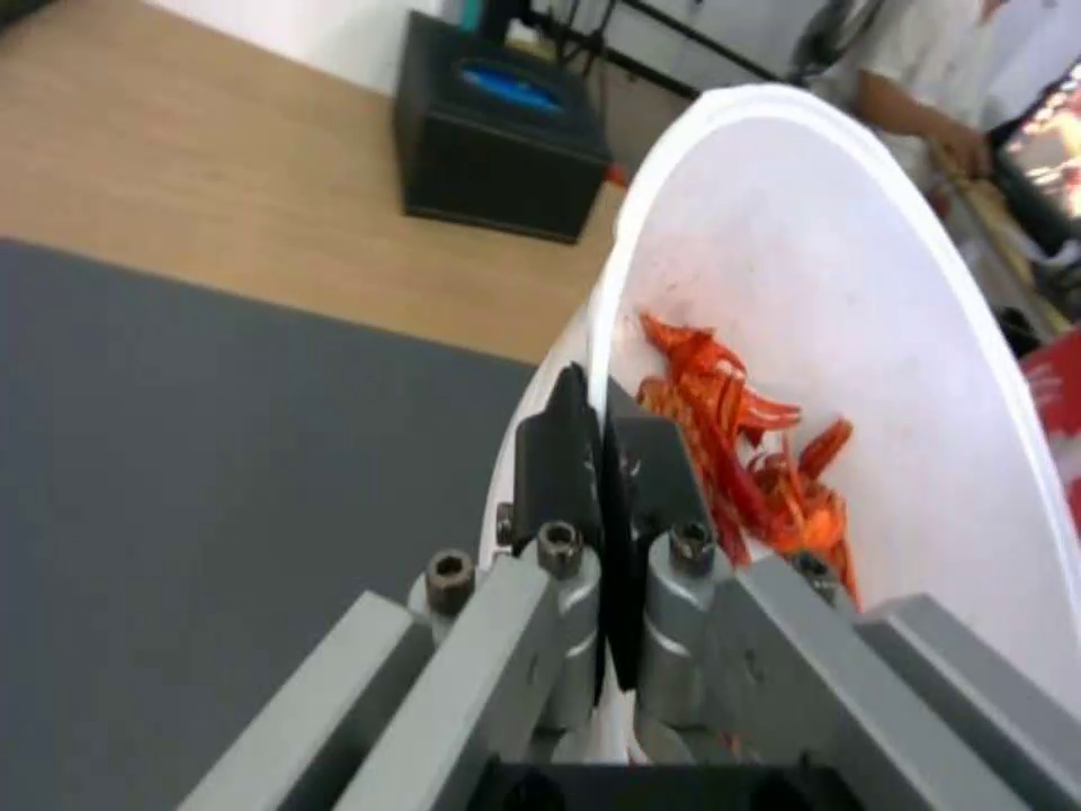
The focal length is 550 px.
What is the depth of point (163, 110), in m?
0.478
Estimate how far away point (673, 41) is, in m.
2.804
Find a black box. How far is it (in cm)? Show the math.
Position in the image: (501, 142)
Edge pixels: (394, 109), (607, 147)
Size in the image = √((607 - 394)² + (147 - 109)²) = 216 px
Real size ≈ 21.4 cm
Distance from the camera = focal length × real size / size in the image = 550 × 21.4 / 216 = 54.5 cm
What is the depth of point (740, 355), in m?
0.244
